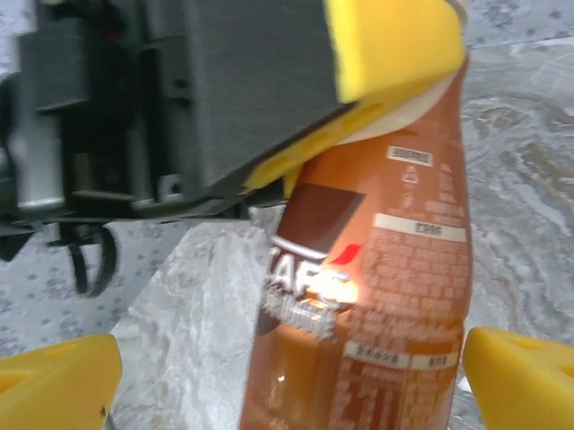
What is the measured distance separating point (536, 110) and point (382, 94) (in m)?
0.407

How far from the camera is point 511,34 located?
0.464m

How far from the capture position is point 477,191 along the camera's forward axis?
0.362 metres

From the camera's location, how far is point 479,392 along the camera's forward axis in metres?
0.088

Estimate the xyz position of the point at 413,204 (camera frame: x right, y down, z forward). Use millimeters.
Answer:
(30, -3, 83)

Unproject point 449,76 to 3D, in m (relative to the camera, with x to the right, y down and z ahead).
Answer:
(0.039, -0.034, 0.084)

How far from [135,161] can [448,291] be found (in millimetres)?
80

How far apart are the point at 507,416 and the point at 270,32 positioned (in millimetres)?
97

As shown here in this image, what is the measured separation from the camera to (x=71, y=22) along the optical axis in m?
0.073

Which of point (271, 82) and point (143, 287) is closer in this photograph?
point (271, 82)

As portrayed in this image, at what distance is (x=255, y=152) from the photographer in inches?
2.75

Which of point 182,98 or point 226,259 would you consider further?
point 226,259

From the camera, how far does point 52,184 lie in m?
0.075

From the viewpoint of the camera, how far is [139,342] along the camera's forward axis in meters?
0.544

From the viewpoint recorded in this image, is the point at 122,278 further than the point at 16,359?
Yes

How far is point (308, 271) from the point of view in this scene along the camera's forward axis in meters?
0.085

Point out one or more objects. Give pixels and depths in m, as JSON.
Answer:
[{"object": "bottle", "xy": [386, 296], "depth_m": 0.079}]

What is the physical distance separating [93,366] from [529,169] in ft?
1.296
